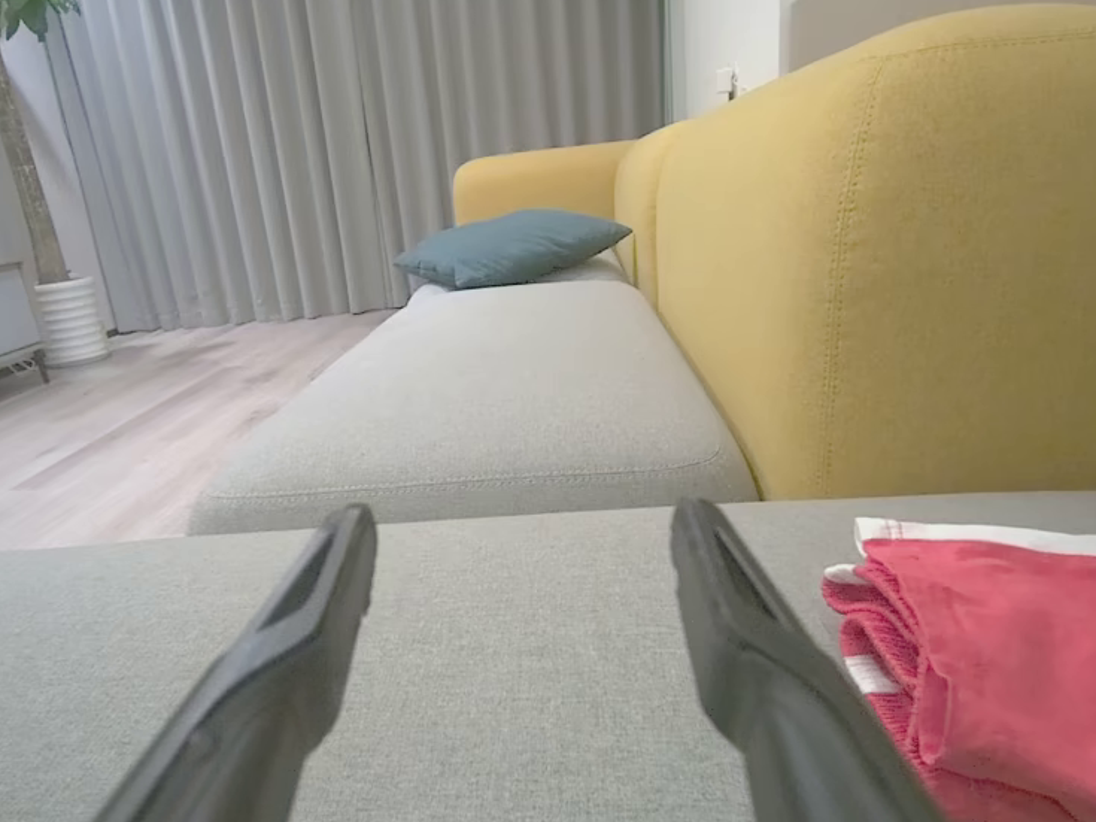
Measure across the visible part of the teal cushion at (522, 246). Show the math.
Actual span ≈ 52.2 cm
Edges: (410, 274), (616, 223)
Span in pixels = √((616 - 410)² + (274 - 223)²) = 212 px
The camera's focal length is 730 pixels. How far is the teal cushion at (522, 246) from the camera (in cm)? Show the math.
Depth = focal length × actual span / span in pixels = 730 × 52.2 / 212 = 179.7 cm
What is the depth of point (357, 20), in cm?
338.2
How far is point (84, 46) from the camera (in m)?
3.52
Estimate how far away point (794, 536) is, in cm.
42.5
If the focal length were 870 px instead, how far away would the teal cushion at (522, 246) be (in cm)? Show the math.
Depth = focal length × actual span / span in pixels = 870 × 52.2 / 212 = 214.2 cm
